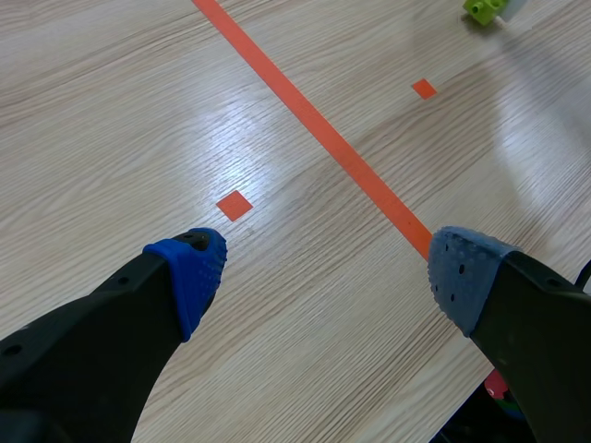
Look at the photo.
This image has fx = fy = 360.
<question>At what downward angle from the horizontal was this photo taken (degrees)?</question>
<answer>67</answer>
